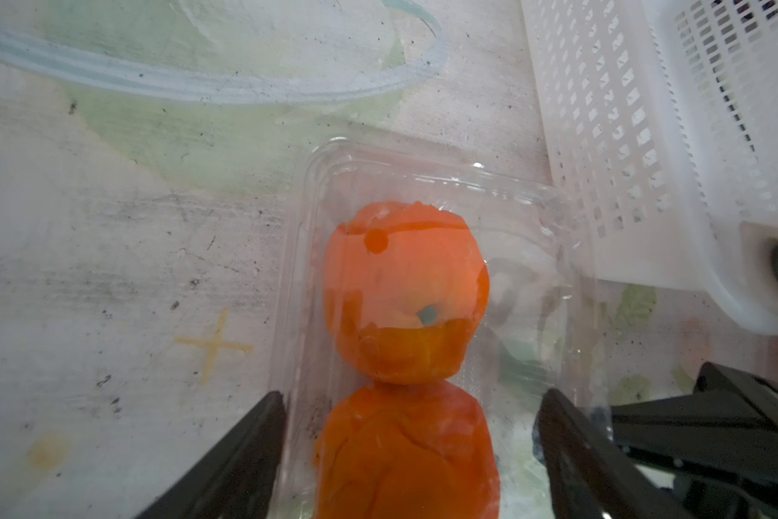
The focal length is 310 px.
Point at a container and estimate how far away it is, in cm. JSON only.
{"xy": [537, 348], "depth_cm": 19.8}
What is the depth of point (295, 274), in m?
0.165
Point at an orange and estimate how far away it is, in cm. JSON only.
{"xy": [404, 276], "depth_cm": 12.5}
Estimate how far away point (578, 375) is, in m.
0.202
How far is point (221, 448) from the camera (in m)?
0.072
